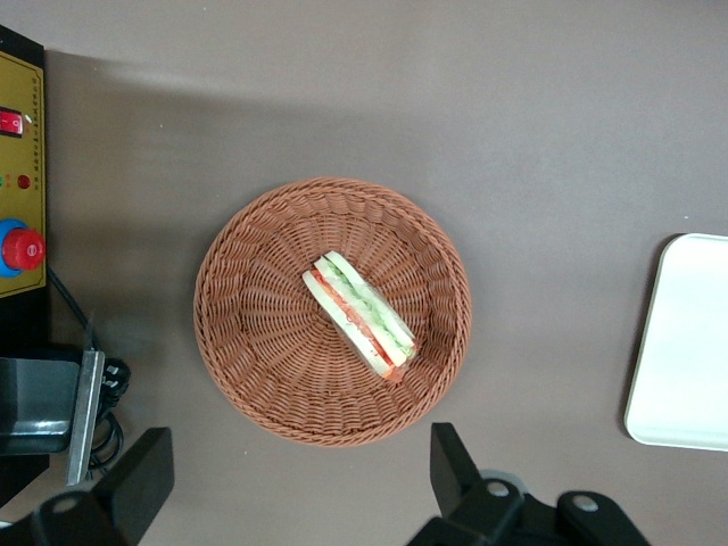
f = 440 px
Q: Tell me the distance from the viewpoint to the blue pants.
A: not visible
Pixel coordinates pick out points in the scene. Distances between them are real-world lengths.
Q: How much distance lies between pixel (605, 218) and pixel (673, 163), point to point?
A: about 0.097 m
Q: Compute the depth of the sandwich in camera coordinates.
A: about 0.425 m
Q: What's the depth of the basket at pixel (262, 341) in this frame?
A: about 0.514 m
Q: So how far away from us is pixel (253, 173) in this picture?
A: about 0.494 m
